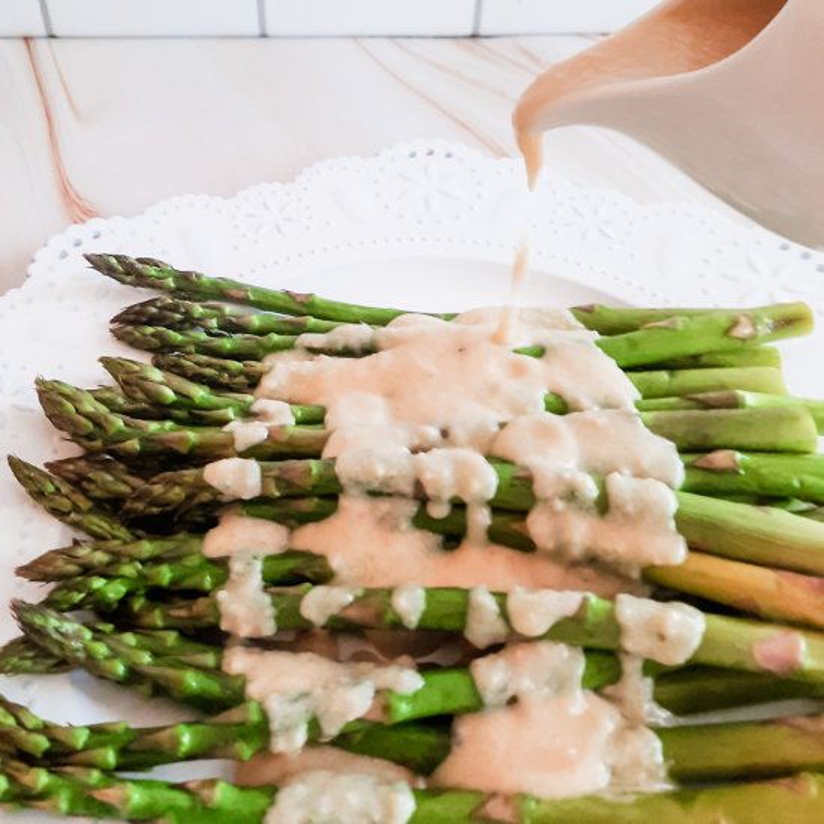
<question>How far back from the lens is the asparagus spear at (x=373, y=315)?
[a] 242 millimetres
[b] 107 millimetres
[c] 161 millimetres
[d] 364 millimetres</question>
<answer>d</answer>
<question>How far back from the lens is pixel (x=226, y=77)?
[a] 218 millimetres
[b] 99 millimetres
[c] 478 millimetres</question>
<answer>c</answer>
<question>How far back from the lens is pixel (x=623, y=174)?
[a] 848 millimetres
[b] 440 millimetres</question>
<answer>b</answer>
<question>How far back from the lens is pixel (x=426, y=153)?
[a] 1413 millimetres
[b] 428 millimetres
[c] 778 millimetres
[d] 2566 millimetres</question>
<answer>b</answer>
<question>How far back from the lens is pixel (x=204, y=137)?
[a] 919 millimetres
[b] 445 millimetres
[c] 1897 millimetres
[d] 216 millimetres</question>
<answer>b</answer>
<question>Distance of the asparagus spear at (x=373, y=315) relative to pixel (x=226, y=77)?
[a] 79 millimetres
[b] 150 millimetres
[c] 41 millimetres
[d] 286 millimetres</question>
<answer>b</answer>
